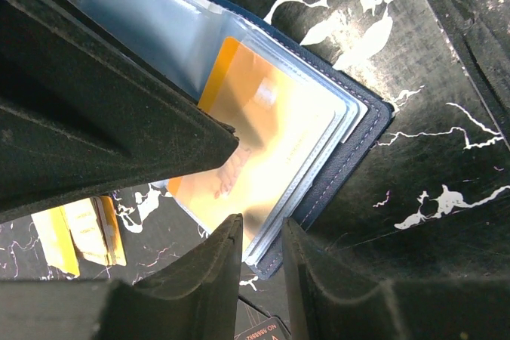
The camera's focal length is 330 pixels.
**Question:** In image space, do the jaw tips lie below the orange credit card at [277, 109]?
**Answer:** yes

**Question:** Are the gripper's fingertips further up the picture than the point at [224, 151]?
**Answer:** no

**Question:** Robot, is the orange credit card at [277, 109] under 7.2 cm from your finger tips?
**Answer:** yes

